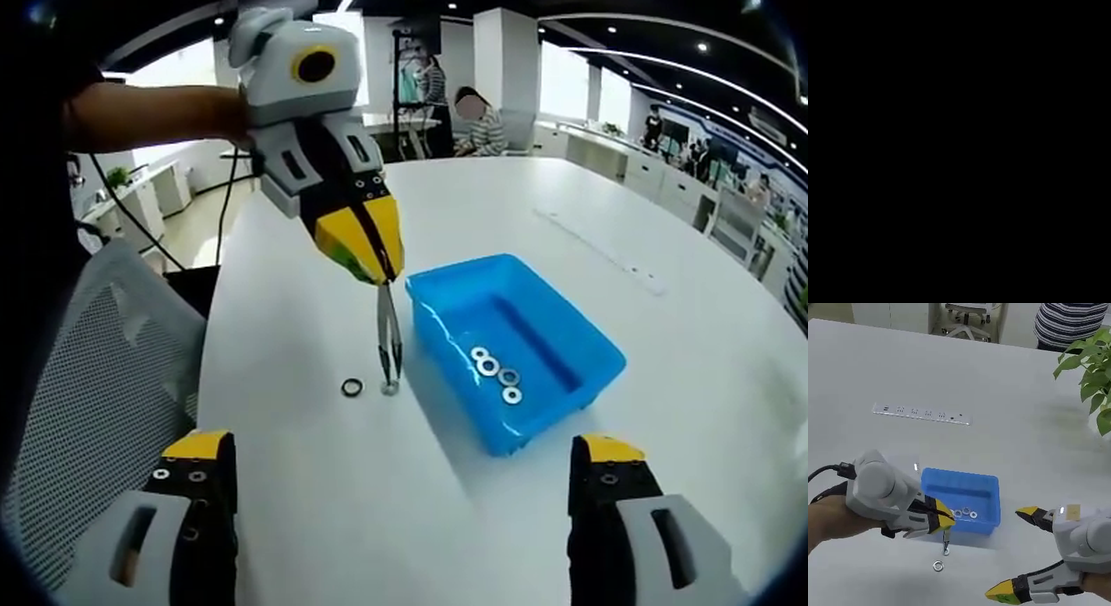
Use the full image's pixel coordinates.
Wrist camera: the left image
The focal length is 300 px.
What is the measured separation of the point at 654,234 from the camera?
48.5 centimetres

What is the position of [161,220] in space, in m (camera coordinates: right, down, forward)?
(-2.882, -0.996, 2.522)

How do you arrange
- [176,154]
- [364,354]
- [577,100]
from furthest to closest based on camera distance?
[577,100] → [176,154] → [364,354]

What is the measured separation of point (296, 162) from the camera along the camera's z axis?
15.4 cm

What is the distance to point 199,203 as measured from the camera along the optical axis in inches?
126.05

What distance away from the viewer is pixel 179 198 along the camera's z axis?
290.6cm

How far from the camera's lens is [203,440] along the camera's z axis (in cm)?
8.6

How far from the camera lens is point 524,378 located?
232 mm

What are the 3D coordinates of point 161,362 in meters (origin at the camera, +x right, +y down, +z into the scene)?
(-0.249, 0.060, 0.222)

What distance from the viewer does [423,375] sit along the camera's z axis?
245mm

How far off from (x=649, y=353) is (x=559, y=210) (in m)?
0.389

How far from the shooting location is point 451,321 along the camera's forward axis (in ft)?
0.952

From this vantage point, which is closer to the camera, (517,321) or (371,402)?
(371,402)

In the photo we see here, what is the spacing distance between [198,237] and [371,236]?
2.940m

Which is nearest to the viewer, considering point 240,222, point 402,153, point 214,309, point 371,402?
point 371,402

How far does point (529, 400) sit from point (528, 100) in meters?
4.686

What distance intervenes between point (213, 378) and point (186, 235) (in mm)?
3087

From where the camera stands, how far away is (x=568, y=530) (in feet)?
0.431

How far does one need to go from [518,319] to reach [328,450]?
0.217 m

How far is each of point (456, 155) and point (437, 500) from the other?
260.8cm

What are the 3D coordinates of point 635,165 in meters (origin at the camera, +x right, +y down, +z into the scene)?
(1.965, -1.181, 1.729)

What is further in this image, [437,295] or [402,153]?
[402,153]

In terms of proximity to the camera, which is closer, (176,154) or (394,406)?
(394,406)
